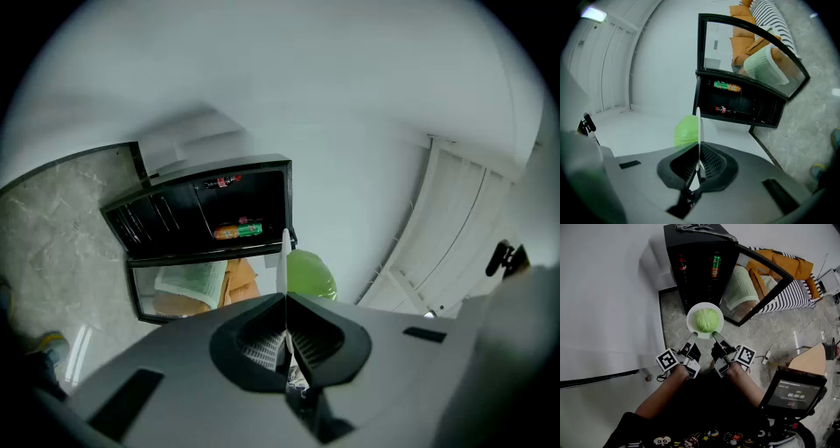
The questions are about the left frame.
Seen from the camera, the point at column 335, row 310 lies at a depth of 2.6 inches.
